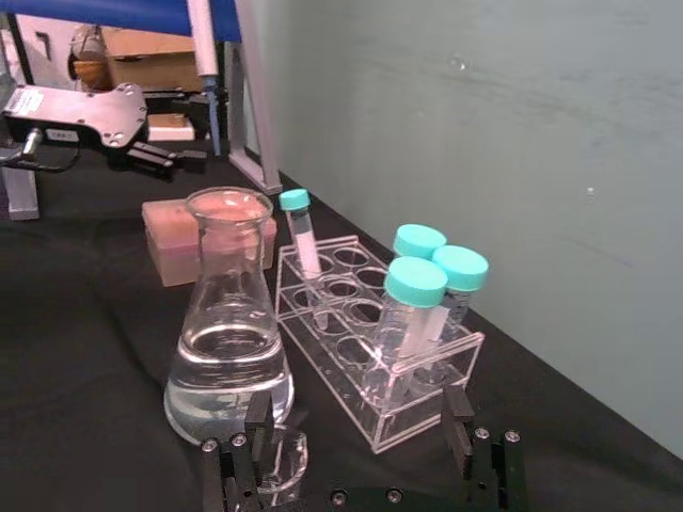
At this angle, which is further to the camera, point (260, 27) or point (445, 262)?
point (260, 27)

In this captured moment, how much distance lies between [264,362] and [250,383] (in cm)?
1.5

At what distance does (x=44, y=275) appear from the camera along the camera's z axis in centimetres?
38.5

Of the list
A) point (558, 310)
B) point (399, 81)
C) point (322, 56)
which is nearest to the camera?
point (558, 310)

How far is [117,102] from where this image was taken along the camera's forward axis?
13.51 inches

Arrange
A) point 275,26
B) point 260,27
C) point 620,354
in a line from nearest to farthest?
1. point 620,354
2. point 275,26
3. point 260,27

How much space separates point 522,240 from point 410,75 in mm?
439

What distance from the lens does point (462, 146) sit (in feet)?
2.77

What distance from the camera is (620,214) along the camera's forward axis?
629 mm

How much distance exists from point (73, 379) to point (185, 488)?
122 mm

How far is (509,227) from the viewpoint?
79.4 centimetres

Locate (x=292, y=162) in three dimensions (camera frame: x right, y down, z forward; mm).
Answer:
(-163, -329, 1462)

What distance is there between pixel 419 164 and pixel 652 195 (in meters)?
0.47

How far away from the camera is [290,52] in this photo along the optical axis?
131.8 centimetres

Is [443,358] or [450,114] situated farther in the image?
[450,114]

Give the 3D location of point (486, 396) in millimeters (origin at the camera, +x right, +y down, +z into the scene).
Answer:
(115, 110, 330)

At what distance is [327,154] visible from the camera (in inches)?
50.02

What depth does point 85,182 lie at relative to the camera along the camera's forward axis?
57.3 centimetres

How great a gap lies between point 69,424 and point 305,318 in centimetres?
17.3

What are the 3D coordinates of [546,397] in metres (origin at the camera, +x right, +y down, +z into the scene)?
(0.167, 0.113, 0.337)

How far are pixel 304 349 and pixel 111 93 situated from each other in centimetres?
26.8

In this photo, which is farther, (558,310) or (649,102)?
(558,310)

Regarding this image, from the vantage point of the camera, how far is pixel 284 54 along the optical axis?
1353 millimetres
